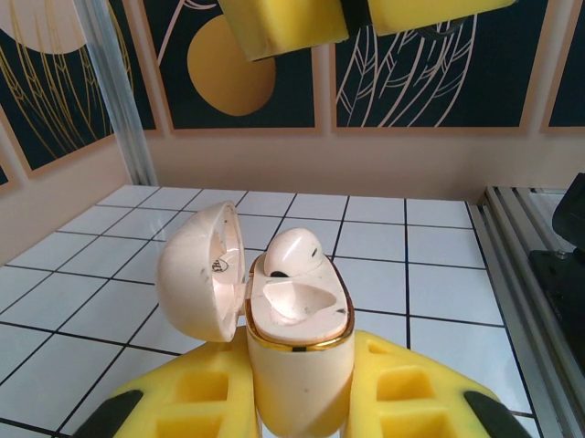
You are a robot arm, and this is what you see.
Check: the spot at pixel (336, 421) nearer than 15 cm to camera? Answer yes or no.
Yes

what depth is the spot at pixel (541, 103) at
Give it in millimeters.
~577 mm

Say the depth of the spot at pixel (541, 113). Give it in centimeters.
~58.4 cm

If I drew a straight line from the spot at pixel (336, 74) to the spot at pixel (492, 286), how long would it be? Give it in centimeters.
~42.7 cm

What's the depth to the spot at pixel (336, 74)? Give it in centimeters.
~63.8 cm

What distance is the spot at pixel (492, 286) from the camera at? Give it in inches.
~17.3 in

